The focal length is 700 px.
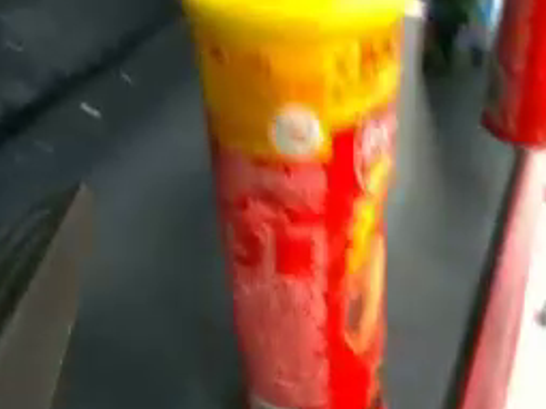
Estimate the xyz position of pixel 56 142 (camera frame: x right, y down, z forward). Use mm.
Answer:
(-153, -43, 505)

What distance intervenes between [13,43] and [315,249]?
317 millimetres

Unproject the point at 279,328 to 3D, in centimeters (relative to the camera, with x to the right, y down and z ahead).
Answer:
(0.2, 4.7, 25.9)

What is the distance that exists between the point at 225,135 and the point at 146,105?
1.217 ft

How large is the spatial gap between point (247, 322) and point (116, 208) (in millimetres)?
243

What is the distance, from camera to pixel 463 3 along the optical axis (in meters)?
0.591

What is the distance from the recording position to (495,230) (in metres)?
0.444

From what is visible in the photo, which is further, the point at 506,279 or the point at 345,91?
the point at 506,279

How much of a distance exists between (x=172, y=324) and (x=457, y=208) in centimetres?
20.7

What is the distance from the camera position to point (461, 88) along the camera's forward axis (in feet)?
2.005

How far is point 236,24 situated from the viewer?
0.646 feet

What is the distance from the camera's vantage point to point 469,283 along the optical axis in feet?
1.323

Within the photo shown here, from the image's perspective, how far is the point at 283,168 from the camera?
221 mm

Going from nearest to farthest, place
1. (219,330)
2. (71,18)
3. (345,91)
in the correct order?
(345,91) → (219,330) → (71,18)

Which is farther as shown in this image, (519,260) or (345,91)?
(519,260)

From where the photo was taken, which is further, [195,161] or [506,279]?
[195,161]

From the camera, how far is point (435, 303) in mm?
391

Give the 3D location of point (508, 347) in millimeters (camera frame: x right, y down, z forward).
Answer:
(132, 81, 379)

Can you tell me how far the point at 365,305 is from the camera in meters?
0.263

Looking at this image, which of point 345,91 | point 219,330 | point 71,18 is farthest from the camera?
point 71,18

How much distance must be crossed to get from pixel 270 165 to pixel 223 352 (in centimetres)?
17.5

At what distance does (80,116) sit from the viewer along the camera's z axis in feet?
1.745

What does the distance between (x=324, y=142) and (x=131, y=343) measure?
8.23 inches
